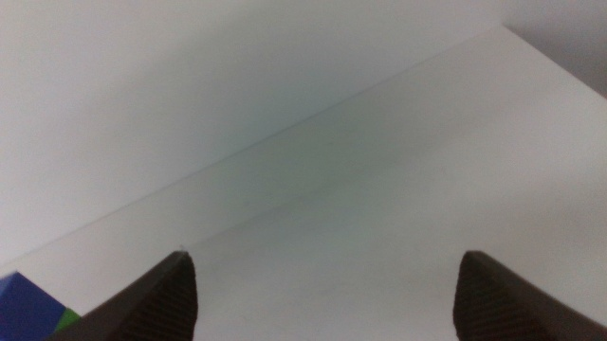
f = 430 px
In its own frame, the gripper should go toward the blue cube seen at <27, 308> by 20.8 centimeters to the left and 13.1 centimeters down.
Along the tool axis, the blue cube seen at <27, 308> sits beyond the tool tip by 15.8 centimeters.
